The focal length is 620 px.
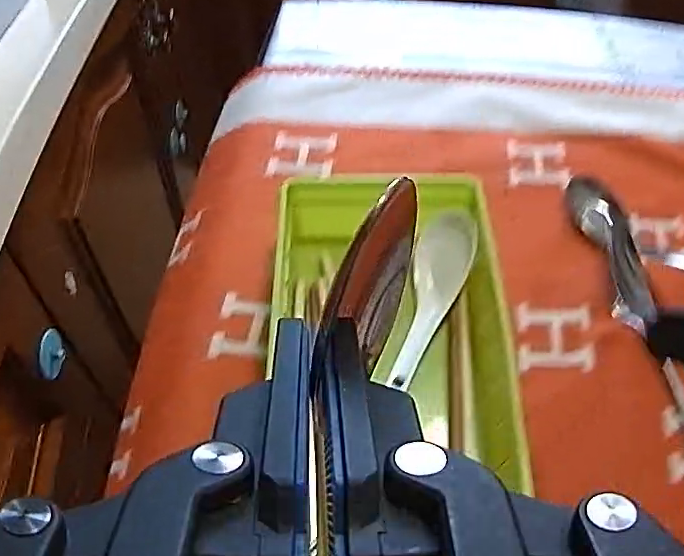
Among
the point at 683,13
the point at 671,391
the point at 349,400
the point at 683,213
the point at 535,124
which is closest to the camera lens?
the point at 349,400

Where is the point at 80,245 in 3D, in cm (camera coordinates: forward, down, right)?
(49.2, -2.3, -22.2)

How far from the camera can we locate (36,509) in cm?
7.0

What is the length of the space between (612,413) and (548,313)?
7.4 cm

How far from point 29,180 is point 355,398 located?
0.360 meters

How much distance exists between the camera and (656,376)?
329mm

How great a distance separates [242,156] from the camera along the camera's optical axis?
0.445 metres

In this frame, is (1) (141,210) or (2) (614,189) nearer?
(2) (614,189)

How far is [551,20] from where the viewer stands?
1.893 ft

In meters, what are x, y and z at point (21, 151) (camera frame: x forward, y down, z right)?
(0.334, -0.072, -0.196)

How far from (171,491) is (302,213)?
0.309 m

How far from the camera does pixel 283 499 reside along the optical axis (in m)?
0.081

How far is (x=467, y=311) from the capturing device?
352 mm

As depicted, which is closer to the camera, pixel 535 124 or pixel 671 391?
pixel 671 391

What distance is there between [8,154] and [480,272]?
0.282 metres

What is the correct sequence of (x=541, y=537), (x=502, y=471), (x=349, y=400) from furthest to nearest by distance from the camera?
(x=502, y=471) → (x=349, y=400) → (x=541, y=537)

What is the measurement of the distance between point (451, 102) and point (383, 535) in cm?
44.9

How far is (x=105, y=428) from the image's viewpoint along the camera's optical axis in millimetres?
511

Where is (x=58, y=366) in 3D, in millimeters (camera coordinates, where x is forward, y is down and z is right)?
(425, 72, -210)

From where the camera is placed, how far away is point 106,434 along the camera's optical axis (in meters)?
0.516

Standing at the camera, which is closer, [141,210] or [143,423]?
[143,423]

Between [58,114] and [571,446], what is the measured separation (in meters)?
0.386

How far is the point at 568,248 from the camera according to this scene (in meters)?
0.389
